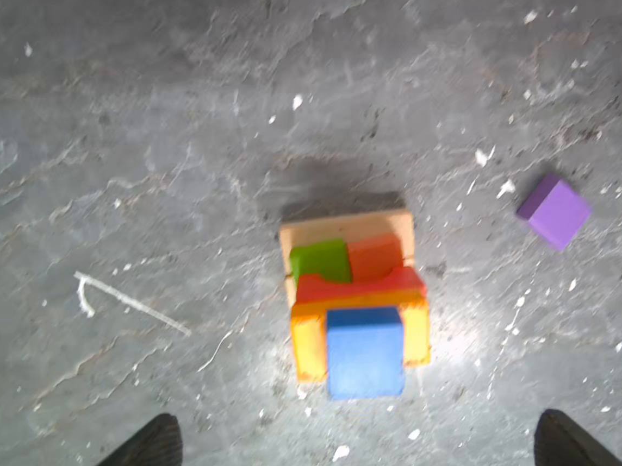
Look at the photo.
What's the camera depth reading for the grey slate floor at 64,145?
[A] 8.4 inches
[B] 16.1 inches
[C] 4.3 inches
A
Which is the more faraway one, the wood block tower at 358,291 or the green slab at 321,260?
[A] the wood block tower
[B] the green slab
B
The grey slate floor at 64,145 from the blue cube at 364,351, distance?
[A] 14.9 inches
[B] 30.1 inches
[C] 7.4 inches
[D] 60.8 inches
C
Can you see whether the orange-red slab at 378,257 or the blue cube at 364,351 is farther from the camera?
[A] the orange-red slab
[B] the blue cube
A
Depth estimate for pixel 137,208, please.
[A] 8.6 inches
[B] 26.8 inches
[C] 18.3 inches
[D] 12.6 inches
A
